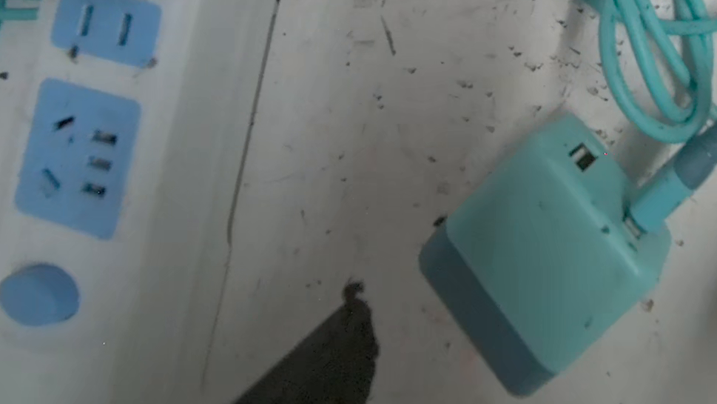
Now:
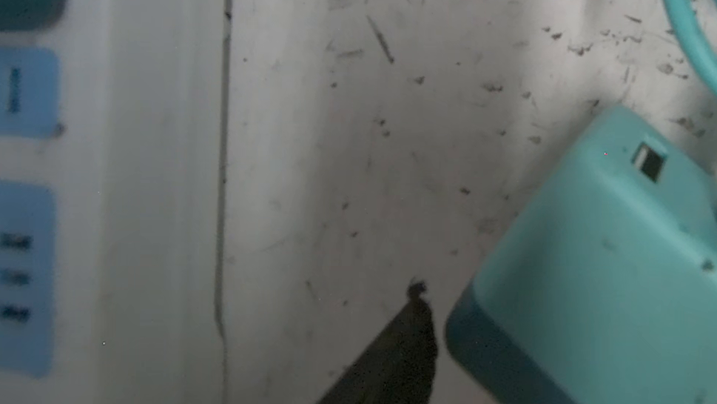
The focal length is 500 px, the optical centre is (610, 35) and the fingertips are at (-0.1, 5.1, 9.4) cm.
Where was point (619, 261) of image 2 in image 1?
[548, 217]
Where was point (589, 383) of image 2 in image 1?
[515, 303]
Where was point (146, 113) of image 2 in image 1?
[212, 62]
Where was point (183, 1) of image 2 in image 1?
out of view
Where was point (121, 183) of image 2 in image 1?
[186, 109]
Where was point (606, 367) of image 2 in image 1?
[529, 292]
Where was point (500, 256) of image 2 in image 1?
[469, 203]
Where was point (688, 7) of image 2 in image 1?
[614, 52]
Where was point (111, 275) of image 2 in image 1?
[168, 173]
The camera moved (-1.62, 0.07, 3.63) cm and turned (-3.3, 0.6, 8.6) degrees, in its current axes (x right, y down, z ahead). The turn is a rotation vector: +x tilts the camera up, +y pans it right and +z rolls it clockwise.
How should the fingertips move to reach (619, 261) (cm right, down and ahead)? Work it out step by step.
In image 1: (548, 217)
Lens distortion: small
Without the rotation = (548, 217) rotated by (3.3, -0.6, -8.6) degrees = (569, 193)
Parallax in y = 193 - 261 = -68 px
Pixels from centre = 193 - 35 = 158 px
Depth = (focal length * move down - pixels from centre * move ahead) / parallax = (500 * 0.07 - 158 * 3.63) / (-68) = (35 - 573.54) / (-68) = -538.54 / (-68) = 7.9 cm
Right of the camera: about 0.1 cm
Down from the camera: about 3.3 cm
Offset = (right, down, depth) - fingertips = (0.1, 3.3, 7.9) - (-0.1, 5.1, 9.4) = (0.2, -1.8, -1.5) cm
Is that point where the fingertips would close? no
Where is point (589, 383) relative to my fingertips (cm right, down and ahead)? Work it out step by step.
In image 1: (515, 303)
Lens distortion: small
Without the rotation = (515, 303) rotated by (3.3, -0.6, -8.6) degrees = (550, 279)
Parallax in y = 279 - 383 = -104 px
Pixels from centre = 279 - 35 = 244 px
Depth = (focal length * move down - pixels from centre * move ahead) / parallax = (500 * 0.07 - 244 * 3.63) / (-104) = (35 - 885.72) / (-104) = -850.72 / (-104) = 8.2 cm
Right of the camera: about -0.4 cm
Down from the camera: about 5.3 cm
Offset = (right, down, depth) - fingertips = (-0.4, 5.3, 8.2) - (-0.1, 5.1, 9.4) = (-0.3, 0.2, -1.2) cm
Is that point where the fingertips would close? yes
